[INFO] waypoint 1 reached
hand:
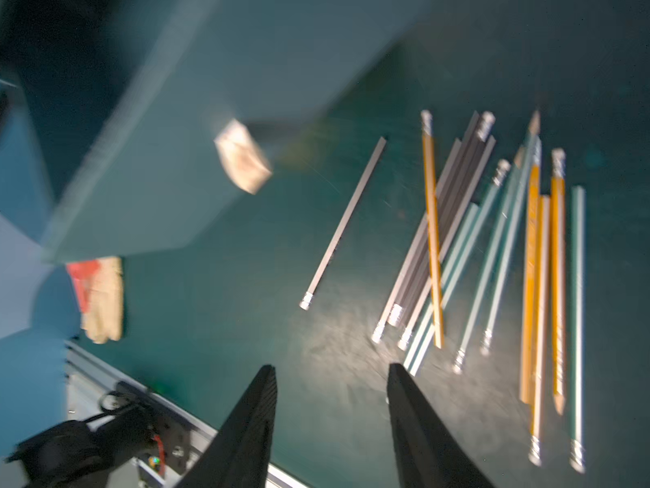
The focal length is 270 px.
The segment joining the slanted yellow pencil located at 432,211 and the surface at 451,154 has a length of 4.8 centimetres.
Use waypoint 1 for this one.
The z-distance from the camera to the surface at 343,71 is 11.5 centimetres.
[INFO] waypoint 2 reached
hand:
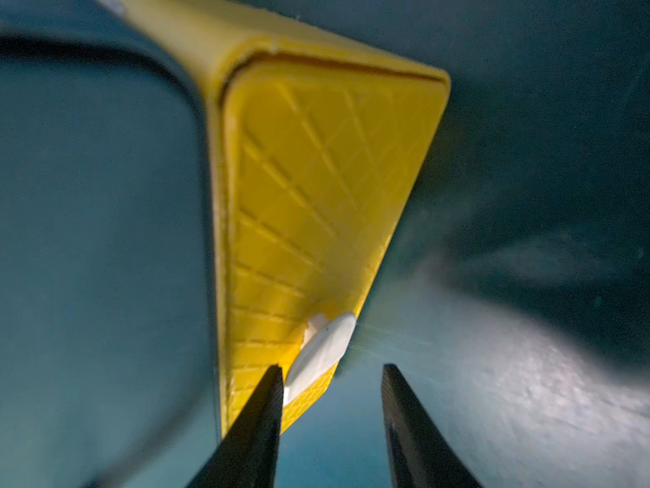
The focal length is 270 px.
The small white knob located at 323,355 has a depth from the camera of 10.5 centimetres.
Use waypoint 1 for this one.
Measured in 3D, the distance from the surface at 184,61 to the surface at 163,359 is 47.6 centimetres.
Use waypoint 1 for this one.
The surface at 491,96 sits 22.1 centimetres from the camera.
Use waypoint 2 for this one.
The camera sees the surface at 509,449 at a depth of 10.2 centimetres.
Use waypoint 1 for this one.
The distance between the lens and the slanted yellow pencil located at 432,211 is 24.4 centimetres.
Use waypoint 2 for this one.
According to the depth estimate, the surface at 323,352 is 10.5 centimetres from the camera.
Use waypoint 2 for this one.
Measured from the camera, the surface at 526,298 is 8.3 centimetres away.
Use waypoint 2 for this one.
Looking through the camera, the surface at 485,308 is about 9.2 centimetres away.
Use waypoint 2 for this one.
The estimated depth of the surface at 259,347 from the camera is 8.5 centimetres.
